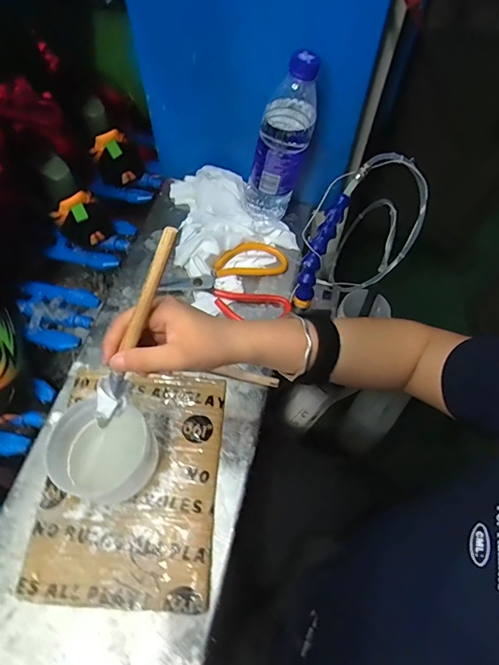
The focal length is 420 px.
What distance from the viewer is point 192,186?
2.140 ft

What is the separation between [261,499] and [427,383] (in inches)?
9.98

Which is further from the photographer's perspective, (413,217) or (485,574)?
(413,217)

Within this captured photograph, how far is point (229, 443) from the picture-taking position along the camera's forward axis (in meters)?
0.478

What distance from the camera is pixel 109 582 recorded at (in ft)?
1.316

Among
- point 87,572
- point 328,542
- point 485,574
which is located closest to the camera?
point 485,574

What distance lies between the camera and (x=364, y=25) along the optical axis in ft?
1.458

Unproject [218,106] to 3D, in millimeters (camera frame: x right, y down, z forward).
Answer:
(-42, -301, 564)

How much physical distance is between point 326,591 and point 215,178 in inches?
21.48

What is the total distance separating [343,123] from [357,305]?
0.266 meters

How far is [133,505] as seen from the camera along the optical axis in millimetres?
434

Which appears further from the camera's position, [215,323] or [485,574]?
[215,323]

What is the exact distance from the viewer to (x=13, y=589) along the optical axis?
406 millimetres

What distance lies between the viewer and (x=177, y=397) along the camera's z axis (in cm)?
49.3

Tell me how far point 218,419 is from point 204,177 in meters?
0.369

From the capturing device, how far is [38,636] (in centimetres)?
38.9

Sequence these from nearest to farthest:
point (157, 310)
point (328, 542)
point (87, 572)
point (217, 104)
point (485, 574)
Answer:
point (485, 574)
point (157, 310)
point (87, 572)
point (328, 542)
point (217, 104)

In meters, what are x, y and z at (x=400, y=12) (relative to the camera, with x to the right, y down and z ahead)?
(0.160, -0.340, 0.449)

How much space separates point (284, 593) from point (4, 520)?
0.307 m

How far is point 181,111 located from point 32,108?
464 mm

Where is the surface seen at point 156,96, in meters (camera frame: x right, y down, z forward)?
(-0.125, -0.316, 0.567)

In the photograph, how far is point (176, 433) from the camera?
0.473m

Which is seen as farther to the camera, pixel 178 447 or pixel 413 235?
pixel 413 235
